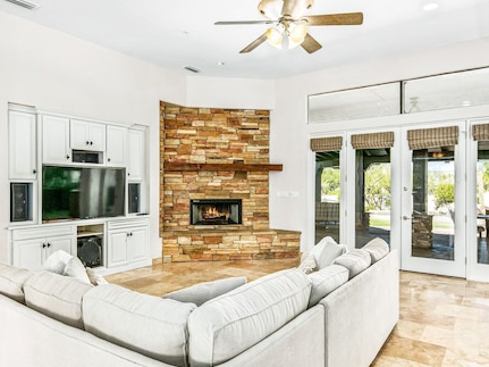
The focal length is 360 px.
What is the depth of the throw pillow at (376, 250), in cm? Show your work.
Opposite edges: (371, 260), (389, 245)
Real size ≈ 19.7 cm
Size in the image = √((389 − 371)² + (260 − 245)²) = 23 px
Distance from the camera = focal length × real size / size in the image = 360 × 19.7 / 23 = 308.3 cm
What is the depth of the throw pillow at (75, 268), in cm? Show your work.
Opposite edges: (63, 270), (91, 281)
Real size ≈ 18.8 cm
Size in the image = √((91 − 63)² + (281 − 270)²) = 30 px
Distance from the camera = focal length × real size / size in the image = 360 × 18.8 / 30 = 225.6 cm
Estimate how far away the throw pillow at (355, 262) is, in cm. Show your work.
Opposite edges: (334, 262), (371, 260)
Real size ≈ 25.7 cm
Size in the image = √((371 − 334)² + (262 − 260)²) = 37 px
Distance from the camera = focal length × real size / size in the image = 360 × 25.7 / 37 = 250.1 cm
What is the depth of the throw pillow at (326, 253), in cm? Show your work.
Opposite edges: (317, 269), (344, 245)
Real size ≈ 29.1 cm
Size in the image = √((344 − 317)² + (269 − 245)²) = 36 px
Distance from the camera = focal length × real size / size in the image = 360 × 29.1 / 36 = 291.0 cm
